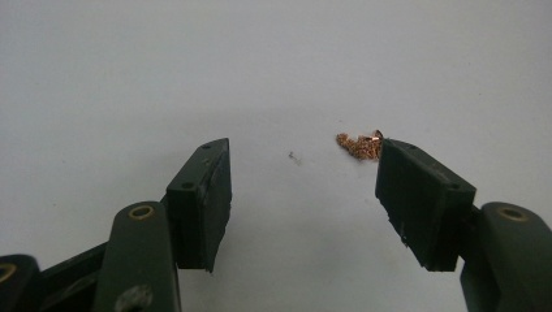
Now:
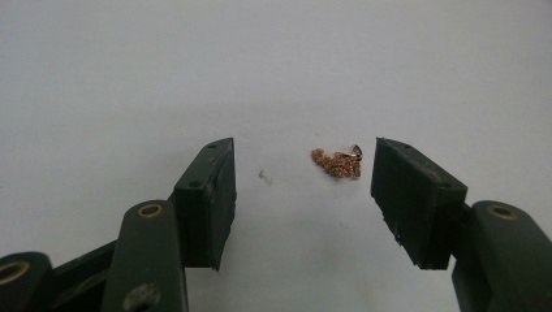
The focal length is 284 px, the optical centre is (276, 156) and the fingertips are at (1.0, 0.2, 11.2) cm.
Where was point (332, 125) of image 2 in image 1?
[355, 112]
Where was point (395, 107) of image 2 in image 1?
[412, 98]
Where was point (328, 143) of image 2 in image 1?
[351, 128]
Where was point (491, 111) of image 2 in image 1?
[506, 102]
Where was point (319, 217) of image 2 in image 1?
[345, 194]
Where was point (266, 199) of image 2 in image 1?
[296, 176]
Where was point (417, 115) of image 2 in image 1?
[433, 105]
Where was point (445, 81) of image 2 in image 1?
[459, 75]
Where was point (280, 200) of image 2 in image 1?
[309, 178]
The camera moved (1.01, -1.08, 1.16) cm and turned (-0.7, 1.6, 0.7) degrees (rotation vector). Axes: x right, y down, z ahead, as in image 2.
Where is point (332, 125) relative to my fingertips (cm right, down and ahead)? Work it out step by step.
Same point in image 1: (355, 112)
Lens distortion: small
Without the rotation = (355, 112) rotated by (0.7, -1.6, -0.7) degrees = (346, 108)
Shift in y = 108 - 125 = -17 px
Pixels from centre = 108 - 156 = -48 px
Depth = (focal length · move down - pixels from centre · move ahead) / shift = (284 · (-1.08) - (-48) · 1.16) / (-17) = (-306.72 - (-55.68)) / (-17) = -251.04 / (-17) = 14.8 cm
Right of the camera = (x - centre x) · depth / focal length = (332 - 276) · 14.8 / 284 = 2.9 cm
Down from the camera = (y - centre y) · depth / focal length = (125 - 156) · 14.8 / 284 = -1.6 cm
From the fingertips = (right, down, depth) - fingertips = (2.9, -1.6, 14.8) - (1.0, 0.2, 11.2) = (1.9, -1.8, 3.6) cm
Would closing now pinch that exact spot? no
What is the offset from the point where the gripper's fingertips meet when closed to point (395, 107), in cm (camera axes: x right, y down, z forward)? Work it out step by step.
Same point in image 1: (412, 98)
Lens distortion: small, but the point shifts too little to triangulate reliably
Depth ≈ 16.6 cm
Right of the camera = (x - centre x) · depth / focal length = (395 - 276) · 16.6 / 284 = 7.0 cm
Down from the camera = (y - centre y) · depth / focal length = (107 - 156) · 16.6 / 284 = -2.9 cm
From the fingertips = (right, down, depth) - fingertips = (7.0, -2.9, 16.6) - (1.0, 0.2, 11.2) = (6.0, -3.1, 5.4) cm
Would closing now pinch that exact spot? no
